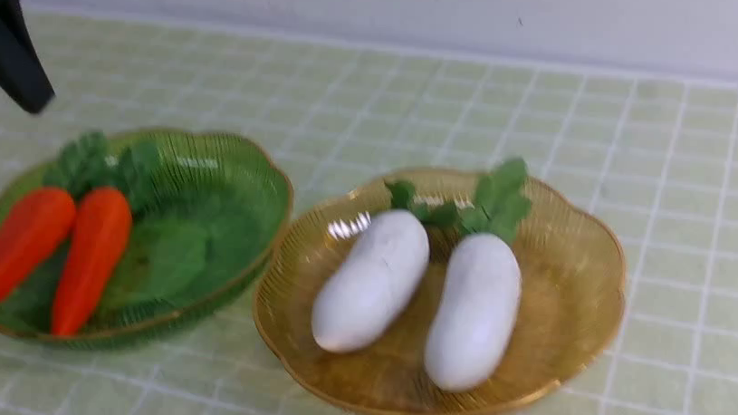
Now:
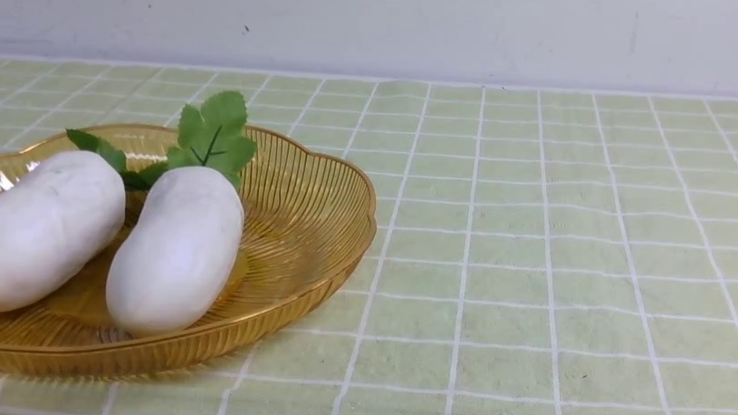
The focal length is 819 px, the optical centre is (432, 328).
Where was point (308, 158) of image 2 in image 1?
[571, 214]
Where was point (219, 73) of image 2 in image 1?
[492, 68]
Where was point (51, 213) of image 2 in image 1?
[383, 284]
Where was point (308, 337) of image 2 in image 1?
[566, 397]
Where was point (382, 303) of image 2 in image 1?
[626, 366]
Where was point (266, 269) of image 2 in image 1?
[531, 319]
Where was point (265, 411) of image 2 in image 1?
out of view
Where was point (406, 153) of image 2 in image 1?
[658, 182]
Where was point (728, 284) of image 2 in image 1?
out of view
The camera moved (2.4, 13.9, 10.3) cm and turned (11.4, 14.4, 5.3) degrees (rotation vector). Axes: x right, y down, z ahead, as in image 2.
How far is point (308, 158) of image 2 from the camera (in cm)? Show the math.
Match in image 1: (571, 214)
Lens distortion: small
Without the rotation = (571, 214) rotated by (-11.4, -14.4, -5.3) degrees = (360, 376)
Disparity in y = 376 - 158 = 218 px
Pixels from centre = 376 - 328 = 48 px
Depth = (focal length * move down - pixels from centre * move ahead) / disparity = (819 * 13.9 - 48 * 10.3) / 218 = (11384.1 - 494.4) / 218 = 10889.7 / 218 = 50.0 cm
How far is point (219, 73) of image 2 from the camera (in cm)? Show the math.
Match in image 1: (492, 68)
Lens distortion: small
Without the rotation = (492, 68) rotated by (-11.4, -14.4, -5.3) degrees = (270, 242)
Disparity in y = 242 - 73 = 169 px
Pixels from centre = 242 - 328 = -86 px
Depth = (focal length * move down - pixels from centre * move ahead) / disparity = (819 * 13.9 - (-86) * 10.3) / 169 = (11384.1 - (-885.8)) / 169 = 12269.9 / 169 = 72.6 cm
